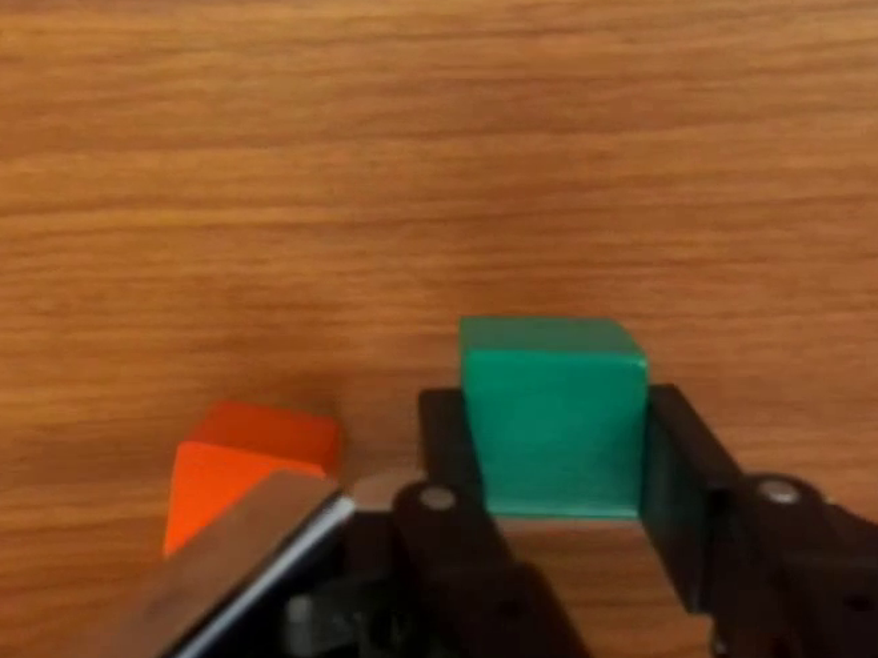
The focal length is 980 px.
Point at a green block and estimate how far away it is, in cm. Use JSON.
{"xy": [554, 432], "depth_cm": 16.3}
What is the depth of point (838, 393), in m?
0.21
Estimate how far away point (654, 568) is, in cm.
22.1
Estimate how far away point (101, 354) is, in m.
0.22
